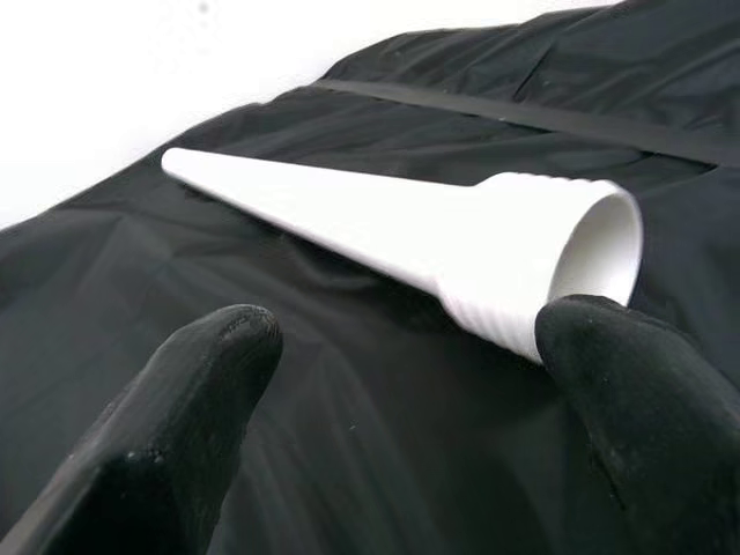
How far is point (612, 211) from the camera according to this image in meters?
0.127

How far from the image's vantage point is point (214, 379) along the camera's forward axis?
70 millimetres

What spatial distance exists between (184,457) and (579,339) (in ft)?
0.224

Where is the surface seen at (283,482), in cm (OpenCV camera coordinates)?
(-2.6, 6.3, 14.0)

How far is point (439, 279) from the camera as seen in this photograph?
0.446 ft

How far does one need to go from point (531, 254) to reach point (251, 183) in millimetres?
177

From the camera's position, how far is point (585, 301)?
91 millimetres

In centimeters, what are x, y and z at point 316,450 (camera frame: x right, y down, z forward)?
(-1.7, 5.5, 14.5)

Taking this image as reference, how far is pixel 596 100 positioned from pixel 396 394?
8.05 inches

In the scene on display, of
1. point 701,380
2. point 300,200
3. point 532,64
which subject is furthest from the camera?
point 532,64

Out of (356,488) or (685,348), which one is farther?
(356,488)

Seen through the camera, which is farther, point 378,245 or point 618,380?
point 378,245

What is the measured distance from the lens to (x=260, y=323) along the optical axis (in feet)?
0.304

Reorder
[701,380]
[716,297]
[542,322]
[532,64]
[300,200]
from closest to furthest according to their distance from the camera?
[701,380] → [542,322] → [716,297] → [300,200] → [532,64]

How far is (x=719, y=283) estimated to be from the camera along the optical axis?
0.459 ft

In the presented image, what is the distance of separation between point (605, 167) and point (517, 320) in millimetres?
135

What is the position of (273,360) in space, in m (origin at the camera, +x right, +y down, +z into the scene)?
(-0.021, 0.019, 0.100)

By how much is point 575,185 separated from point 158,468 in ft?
0.371

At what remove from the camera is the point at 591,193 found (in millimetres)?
115

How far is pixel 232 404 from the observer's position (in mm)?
78

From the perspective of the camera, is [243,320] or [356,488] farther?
[356,488]

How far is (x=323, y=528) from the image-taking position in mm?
127
